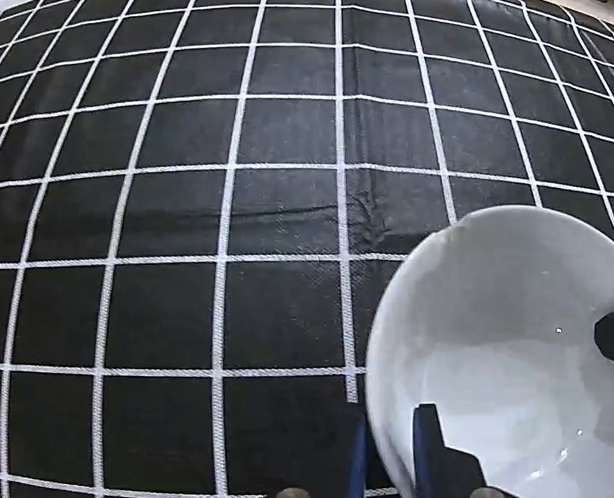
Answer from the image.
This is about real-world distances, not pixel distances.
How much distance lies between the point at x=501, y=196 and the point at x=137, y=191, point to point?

About 176 millimeters.

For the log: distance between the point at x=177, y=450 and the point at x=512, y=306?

About 136 millimeters.

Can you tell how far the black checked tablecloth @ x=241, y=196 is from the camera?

About 191 millimeters.

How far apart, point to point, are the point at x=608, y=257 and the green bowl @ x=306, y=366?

This image doesn't seem to have a green bowl in it.

